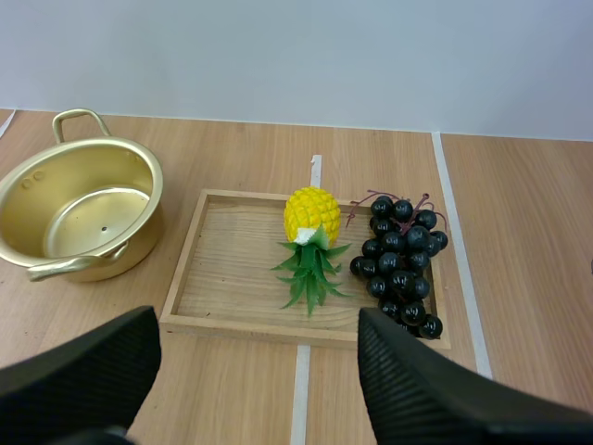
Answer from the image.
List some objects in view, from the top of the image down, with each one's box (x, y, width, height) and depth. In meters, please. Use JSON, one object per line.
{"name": "gold metal pot", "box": [0, 108, 163, 174], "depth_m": 0.419}
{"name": "yellow toy pineapple", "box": [273, 186, 76, 129], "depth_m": 0.342}
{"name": "wooden tray", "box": [160, 190, 290, 160], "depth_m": 0.365}
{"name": "black grape bunch", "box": [350, 190, 98, 149], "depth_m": 0.318}

